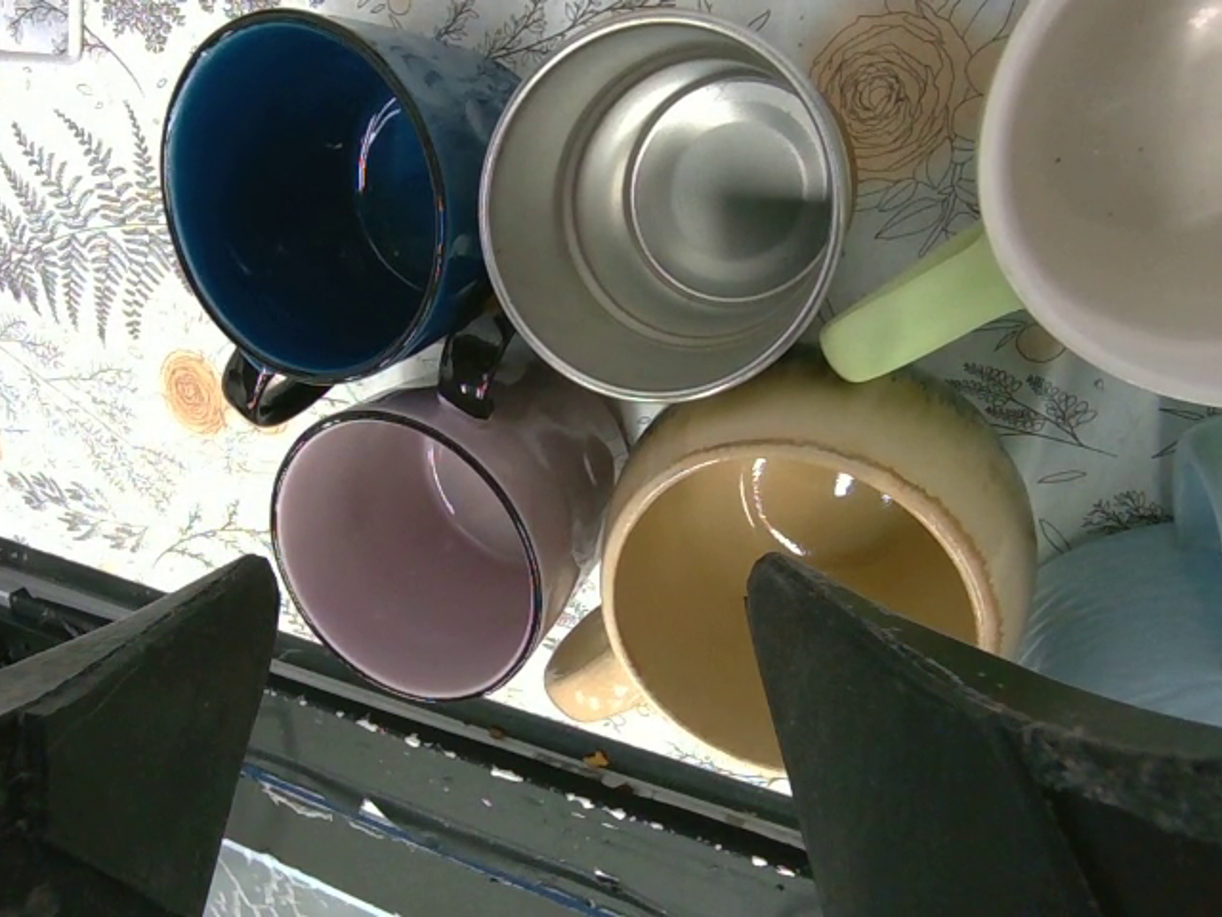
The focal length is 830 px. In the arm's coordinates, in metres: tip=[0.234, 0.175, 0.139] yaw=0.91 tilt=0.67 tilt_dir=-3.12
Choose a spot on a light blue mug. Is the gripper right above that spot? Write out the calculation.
Light blue mug: pixel (1173, 616)
Spot straight below the gripper: (624, 463)
Error right in the image ≈ 0.119 m
Error up in the image ≈ -0.026 m
Image right, in the arm's axes = (cos(yaw), sin(yaw)) = (cos(0.91), sin(0.91)) = (0.614, 0.790)
Image up, in the arm's axes = (-sin(yaw), cos(yaw)) = (-0.790, 0.614)
Move = error right × image right + error up × image up = 0.119 × (0.614, 0.790) + (-0.026) × (-0.790, 0.614) = (0.094, 0.078) m
Target = tip + move = (0.234, 0.175) + (0.094, 0.078) = (0.328, 0.253) m
Length of the move = √(0.094² + 0.078²) = 0.122 m
Lined up (within 0.02 m)? 0.122 ≥ 0.02, so no
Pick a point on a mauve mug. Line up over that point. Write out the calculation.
Mauve mug: pixel (438, 505)
Spot straight below the gripper: (624, 463)
Error right in the image ≈ -0.090 m
Error up in the image ≈ -0.050 m
Image right, in the arm's axes = (cos(yaw), sin(yaw)) = (cos(0.91), sin(0.91)) = (0.614, 0.790)
Image up, in the arm's axes = (-sin(yaw), cos(yaw)) = (-0.790, 0.614)
Move = error right × image right + error up × image up = -0.090 × (0.614, 0.790) + (-0.050) × (-0.790, 0.614) = (-0.016, -0.102) m
Target = tip + move = (0.234, 0.175) + (-0.016, -0.102) = (0.218, 0.073) m
Length of the move = √((-0.016)² + (-0.102)²) = 0.103 m
Lined up before the move (within 0.02 m)? 0.103 ≥ 0.02, so no
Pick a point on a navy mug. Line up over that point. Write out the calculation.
Navy mug: pixel (331, 119)
Spot straight below the gripper: (624, 463)
Error right in the image ≈ -0.115 m
Error up in the image ≈ 0.080 m
Image right, in the arm's axes = (cos(yaw), sin(yaw)) = (cos(0.91), sin(0.91)) = (0.614, 0.790)
Image up, in the arm's axes = (-sin(yaw), cos(yaw)) = (-0.790, 0.614)
Move = error right × image right + error up × image up = -0.115 × (0.614, 0.790) + 0.080 × (-0.790, 0.614) = (-0.134, -0.042) m
Target = tip + move = (0.234, 0.175) + (-0.134, -0.042) = (0.100, 0.133) m
Length of the move = √((-0.134)² + (-0.042)²) = 0.140 m
Lined up before the move (within 0.02 m)? 0.140 ≥ 0.02, so no
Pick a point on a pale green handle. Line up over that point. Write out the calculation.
Pale green handle: pixel (949, 295)
Spot straight below the gripper: (624, 463)
Error right in the image ≈ 0.063 m
Error up in the image ≈ 0.046 m
Image right, in the arm's axes = (cos(yaw), sin(yaw)) = (cos(0.91), sin(0.91)) = (0.614, 0.790)
Image up, in the arm's axes = (-sin(yaw), cos(yaw)) = (-0.790, 0.614)
Move = error right × image right + error up × image up = 0.063 × (0.614, 0.790) + 0.046 × (-0.790, 0.614) = (0.002, 0.078) m
Target = tip + move = (0.234, 0.175) + (0.002, 0.078) = (0.236, 0.253) m
Length of the move = √(0.002² + 0.078²) = 0.078 m
Lined up before the move (within 0.02 m)? 0.078 ≥ 0.02, so no
